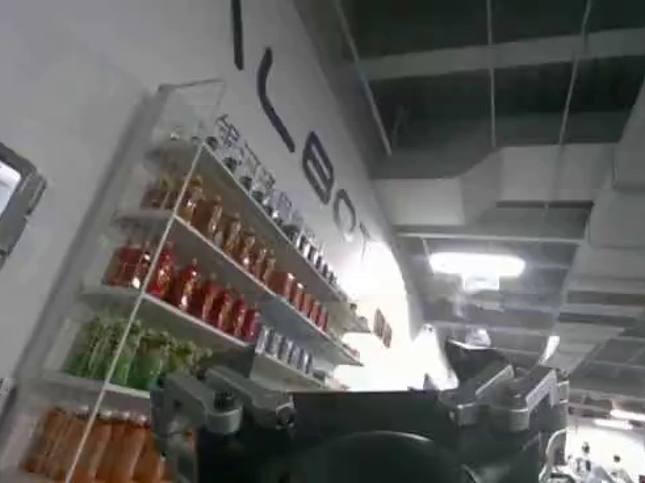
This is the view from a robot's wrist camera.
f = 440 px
<question>What's the distance between the spot at pixel (591, 133) and the shelves at (212, 263)? In feet, please.</question>
<answer>The estimated distance from the shelves at (212, 263) to the spot at pixel (591, 133) is 12.7 ft.</answer>
<question>Compare the shelves at (212, 263) with the spot at pixel (641, 247): which one is closer to the camera?</question>
<answer>Comparing the shelves at (212, 263) and the spot at pixel (641, 247), the smaller distance from the camera belongs to the shelves at (212, 263).</answer>
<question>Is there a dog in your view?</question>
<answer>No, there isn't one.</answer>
<question>depth from camera for the spot at pixel (142, 50)
In feet, please.</question>
<answer>The depth at the spot at pixel (142, 50) is 6.3 ft.</answer>
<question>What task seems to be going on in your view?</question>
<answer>No clear task is under way; my gripper is holding nothing I can see and is pointed up toward stocked shelves and the ceiling.</answer>
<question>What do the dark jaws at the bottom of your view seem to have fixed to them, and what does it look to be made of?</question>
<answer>They have grey linkage parts that look to be made of metal.</answer>
